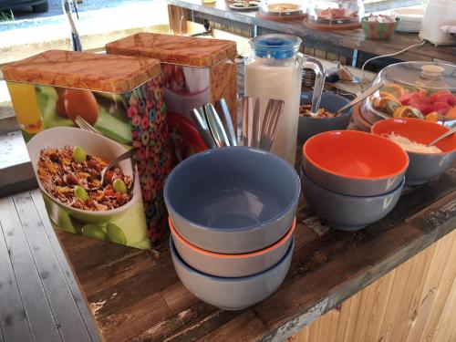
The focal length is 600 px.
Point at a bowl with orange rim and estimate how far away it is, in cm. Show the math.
Pixel: (231, 260)
Edges: (179, 254), (283, 256)
Size in pixels = sqrt((283 - 179)^2 + (256 - 254)^2) = 104 px
Actual size ≈ 11.6 cm
Distance = focal length * actual size / size in pixels = 600 * 11.6 / 104 = 66.9 cm
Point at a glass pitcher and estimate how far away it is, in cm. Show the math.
Pixel: (281, 84)
Edges: (274, 35), (293, 165)
Size in pixels = sqrt((293 - 274)^2 + (165 - 35)^2) = 131 px
Actual size ≈ 19.2 cm
Distance = focal length * actual size / size in pixels = 600 * 19.2 / 131 = 87.9 cm
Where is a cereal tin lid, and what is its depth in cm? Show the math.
Pixel: (174, 48)
Edges: (106, 45), (235, 53)
Size in pixels = sqrt((235 - 106)^2 + (53 - 45)^2) = 129 px
Actual size ≈ 17.5 cm
Distance = focal length * actual size / size in pixels = 600 * 17.5 / 129 = 81.4 cm
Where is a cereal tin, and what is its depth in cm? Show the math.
Pixel: (187, 78)
Edges: (160, 34), (205, 147)
Size in pixels = sqrt((205 - 160)^2 + (147 - 34)^2) = 122 px
Actual size ≈ 16.5 cm
Distance = focal length * actual size / size in pixels = 600 * 16.5 / 122 = 81.1 cm
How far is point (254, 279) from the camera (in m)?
0.67
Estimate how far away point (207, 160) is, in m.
0.77
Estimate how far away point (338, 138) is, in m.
0.89
